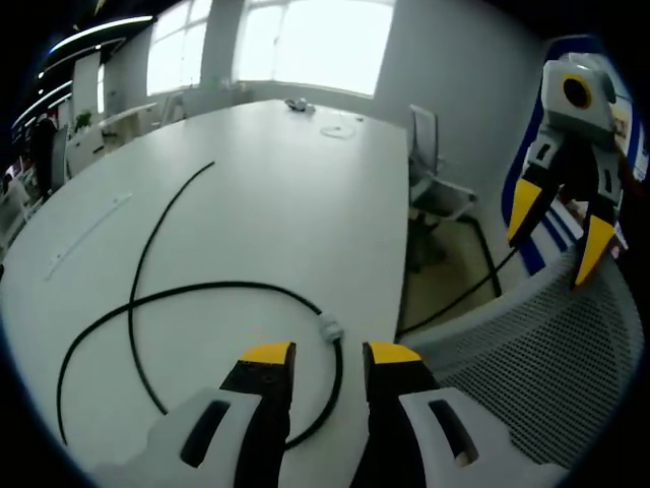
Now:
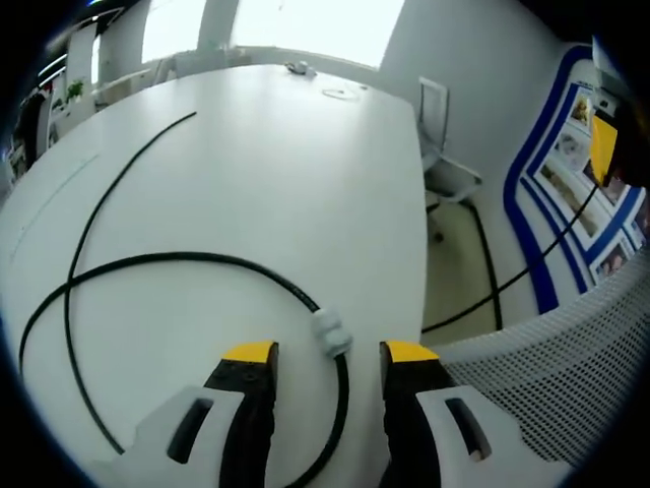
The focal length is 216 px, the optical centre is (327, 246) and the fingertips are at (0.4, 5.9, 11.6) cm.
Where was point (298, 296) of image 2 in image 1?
[308, 305]
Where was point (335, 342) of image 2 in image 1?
[332, 331]
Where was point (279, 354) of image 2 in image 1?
[296, 354]
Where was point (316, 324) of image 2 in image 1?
[320, 323]
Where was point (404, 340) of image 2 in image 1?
[385, 340]
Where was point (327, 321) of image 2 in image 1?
[327, 320]
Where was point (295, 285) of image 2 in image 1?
[304, 297]
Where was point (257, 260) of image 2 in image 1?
[276, 283]
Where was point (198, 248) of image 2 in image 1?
[230, 277]
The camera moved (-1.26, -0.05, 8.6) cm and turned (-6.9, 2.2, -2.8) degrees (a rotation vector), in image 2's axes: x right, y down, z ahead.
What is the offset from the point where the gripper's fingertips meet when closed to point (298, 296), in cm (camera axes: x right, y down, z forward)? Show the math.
Match in image 1: (308, 305)
Lens distortion: small
Corrected for the turn = (308, 305) rotated by (6.9, -2.2, 2.8) degrees = (298, 277)
Shift in y = 277 - 296 = -19 px
Pixels from centre = 277 - 246 = 31 px
Depth = (focal length · move down - pixels from centre · move ahead) / shift = (216 · (-0.05) - 31 · 8.6) / (-19) = (-10.8 - 266.6) / (-19) = -277.4 / (-19) = 14.6 cm
Right of the camera ≈ -2.1 cm
Down from the camera ≈ 3.5 cm
From the fingertips = (right, down, depth) - fingertips = (-2.1, 3.5, 14.6) - (0.4, 5.9, 11.6) = (-2.5, -2.4, 3.0) cm
Between the fingers? no
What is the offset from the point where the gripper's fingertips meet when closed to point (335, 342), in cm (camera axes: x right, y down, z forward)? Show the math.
Match in image 1: (332, 331)
Lens distortion: small
Corrected for the turn = (332, 331) rotated by (6.9, -2.2, 2.8) degrees = (320, 302)
Shift in y = 302 - 342 = -40 px
Pixels from centre = 302 - 246 = 56 px
Depth = (focal length · move down - pixels from centre · move ahead) / shift = (216 · (-0.05) - 56 · 8.6) / (-40) = (-10.8 - 481.6) / (-40) = -492.4 / (-40) = 12.3 cm
Right of the camera ≈ 0.5 cm
Down from the camera ≈ 5.9 cm
From the fingertips = (right, down, depth) - fingertips = (0.5, 5.9, 12.3) - (0.4, 5.9, 11.6) = (0.1, 0.0, 0.7) cm
Between the fingers? maybe
